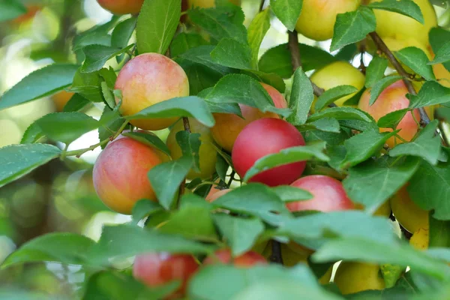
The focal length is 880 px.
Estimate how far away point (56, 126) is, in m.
0.410
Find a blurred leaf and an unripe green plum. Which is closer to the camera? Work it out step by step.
Blurred leaf: pixel (178, 110), depth ≈ 40.6 cm
Unripe green plum: pixel (150, 87), depth ≈ 45.3 cm
Compare the depths: 40.6 < 45.3
Closer: blurred leaf
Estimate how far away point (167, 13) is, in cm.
49.3
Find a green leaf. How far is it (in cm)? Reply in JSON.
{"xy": [139, 244], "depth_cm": 33.9}
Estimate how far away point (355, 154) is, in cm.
43.1
